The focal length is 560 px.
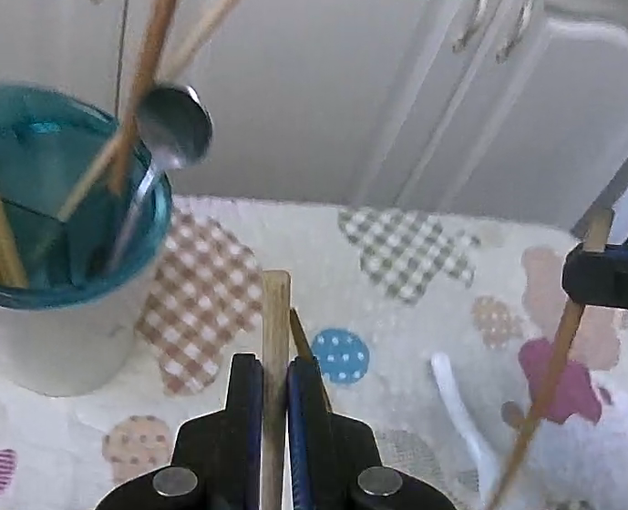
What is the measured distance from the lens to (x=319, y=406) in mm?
101

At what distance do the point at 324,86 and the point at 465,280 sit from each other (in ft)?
1.20

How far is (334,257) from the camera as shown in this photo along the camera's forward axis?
41.9 cm

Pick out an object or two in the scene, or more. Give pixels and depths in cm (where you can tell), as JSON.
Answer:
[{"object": "cup", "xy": [46, 274]}, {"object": "pale wooden chopstick", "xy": [272, 466]}, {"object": "quilted table cover", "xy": [423, 247], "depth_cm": 45.2}, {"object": "white spoon", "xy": [462, 413], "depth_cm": 36.4}, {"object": "gold-coloured utensil", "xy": [300, 335]}]

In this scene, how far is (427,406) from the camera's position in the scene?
1.183 feet

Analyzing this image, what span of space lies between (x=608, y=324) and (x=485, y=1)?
0.42 metres

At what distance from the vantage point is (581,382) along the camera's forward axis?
412mm

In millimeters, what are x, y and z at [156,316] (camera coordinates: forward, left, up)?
(345, 100, -39)

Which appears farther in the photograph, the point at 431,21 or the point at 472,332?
the point at 431,21

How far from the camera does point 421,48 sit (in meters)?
0.68

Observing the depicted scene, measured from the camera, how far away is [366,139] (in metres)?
0.79

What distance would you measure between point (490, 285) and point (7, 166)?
1.205ft

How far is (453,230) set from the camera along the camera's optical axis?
1.559 ft

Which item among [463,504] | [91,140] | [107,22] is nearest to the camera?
[91,140]

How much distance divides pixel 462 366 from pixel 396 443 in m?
0.09

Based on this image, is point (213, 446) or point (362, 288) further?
point (362, 288)

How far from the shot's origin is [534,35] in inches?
26.98

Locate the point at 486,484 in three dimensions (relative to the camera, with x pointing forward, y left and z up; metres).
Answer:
(0.333, -0.114, -0.149)
